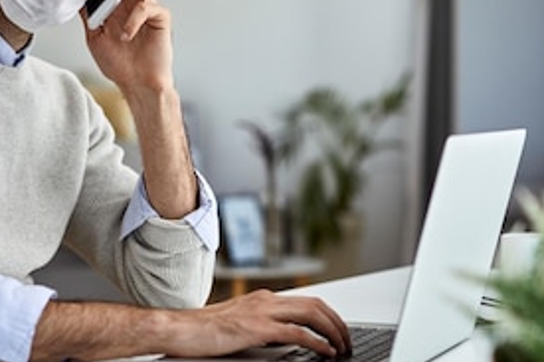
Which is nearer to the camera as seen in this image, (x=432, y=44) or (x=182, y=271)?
(x=182, y=271)

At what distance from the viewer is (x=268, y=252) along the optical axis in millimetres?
6477

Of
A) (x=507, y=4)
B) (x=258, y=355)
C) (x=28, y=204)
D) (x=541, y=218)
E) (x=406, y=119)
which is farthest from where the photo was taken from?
(x=406, y=119)

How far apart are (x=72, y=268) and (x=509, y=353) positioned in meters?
6.57

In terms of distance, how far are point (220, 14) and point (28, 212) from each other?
7.38 meters

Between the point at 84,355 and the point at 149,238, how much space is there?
0.46 meters

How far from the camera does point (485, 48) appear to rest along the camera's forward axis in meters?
6.89

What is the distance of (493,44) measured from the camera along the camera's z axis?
271 inches

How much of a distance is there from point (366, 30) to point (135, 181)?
7187mm

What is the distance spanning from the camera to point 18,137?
1.86 meters

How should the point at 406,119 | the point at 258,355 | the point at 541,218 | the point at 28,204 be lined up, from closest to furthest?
the point at 541,218 < the point at 258,355 < the point at 28,204 < the point at 406,119

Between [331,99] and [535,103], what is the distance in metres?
2.05

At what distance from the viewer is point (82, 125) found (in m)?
1.95

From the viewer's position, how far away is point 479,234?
4.74ft

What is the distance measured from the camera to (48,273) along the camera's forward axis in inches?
291

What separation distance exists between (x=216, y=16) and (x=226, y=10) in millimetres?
65

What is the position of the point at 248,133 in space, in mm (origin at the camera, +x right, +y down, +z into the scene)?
(-134, -267, 9167)

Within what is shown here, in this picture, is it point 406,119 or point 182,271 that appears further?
point 406,119

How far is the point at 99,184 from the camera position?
1.99 meters

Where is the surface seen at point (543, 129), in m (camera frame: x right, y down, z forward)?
(1.13, -0.22, 6.85)

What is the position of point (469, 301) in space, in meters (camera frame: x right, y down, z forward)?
(0.20, 0.12, 1.62)

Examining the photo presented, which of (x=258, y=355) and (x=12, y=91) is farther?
(x=12, y=91)

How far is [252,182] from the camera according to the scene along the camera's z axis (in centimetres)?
915
